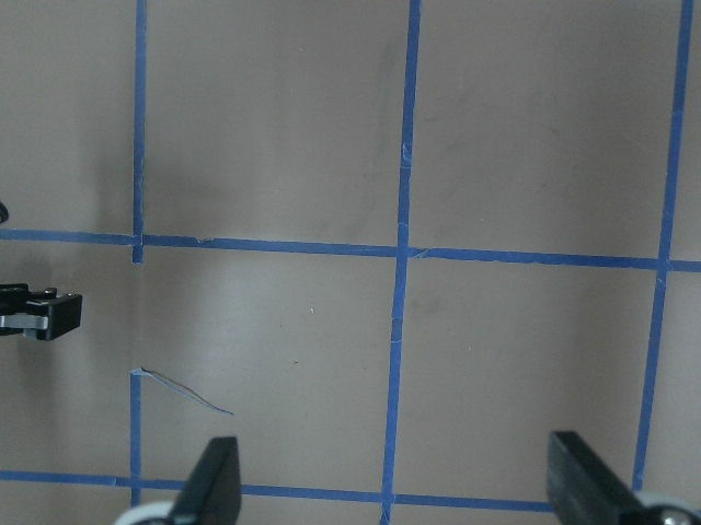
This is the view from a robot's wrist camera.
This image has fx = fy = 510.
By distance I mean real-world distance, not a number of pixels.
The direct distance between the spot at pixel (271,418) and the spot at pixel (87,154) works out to 30.0 cm.
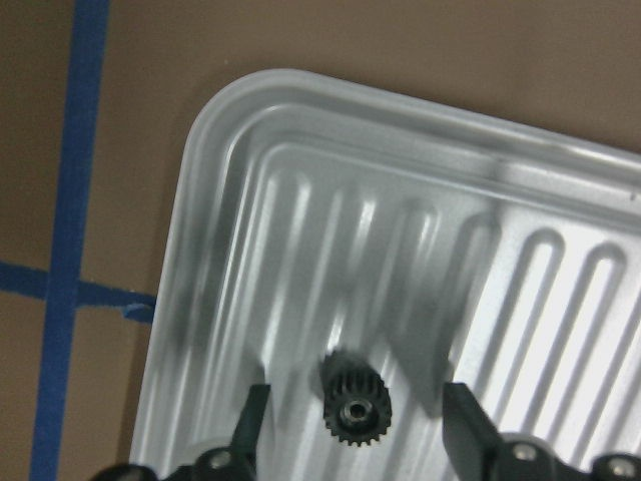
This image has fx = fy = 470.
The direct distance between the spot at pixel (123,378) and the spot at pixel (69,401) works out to 2.2 cm.
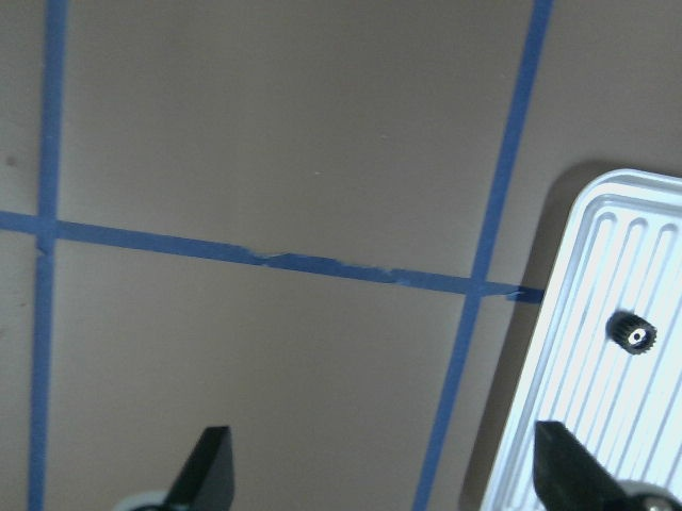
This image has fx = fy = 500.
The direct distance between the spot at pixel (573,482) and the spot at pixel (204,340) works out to 21.7 cm.
